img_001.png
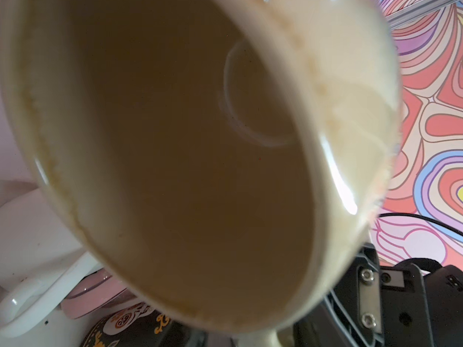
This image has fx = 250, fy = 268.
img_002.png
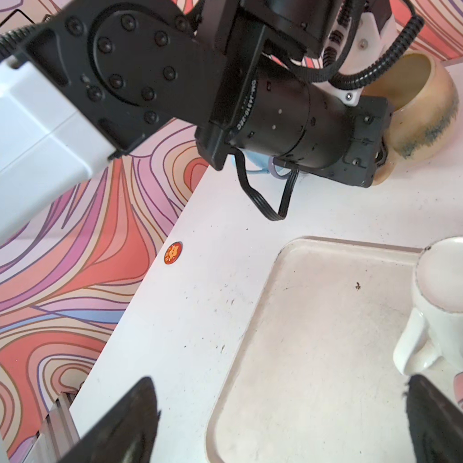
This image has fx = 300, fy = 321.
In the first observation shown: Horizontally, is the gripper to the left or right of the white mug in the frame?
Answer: right
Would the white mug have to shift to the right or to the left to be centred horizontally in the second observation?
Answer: left
